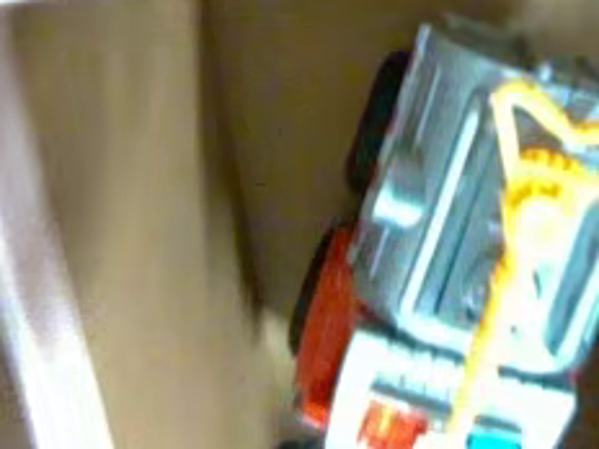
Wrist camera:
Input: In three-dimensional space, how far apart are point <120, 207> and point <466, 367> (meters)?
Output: roughly 0.06 m
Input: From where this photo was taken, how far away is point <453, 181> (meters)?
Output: roughly 0.13 m
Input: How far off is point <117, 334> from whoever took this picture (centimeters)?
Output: roughly 14 cm
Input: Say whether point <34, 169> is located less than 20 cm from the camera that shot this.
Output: yes
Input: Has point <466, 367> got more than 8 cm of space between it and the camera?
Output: yes
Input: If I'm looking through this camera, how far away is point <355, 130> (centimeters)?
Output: roughly 21 cm
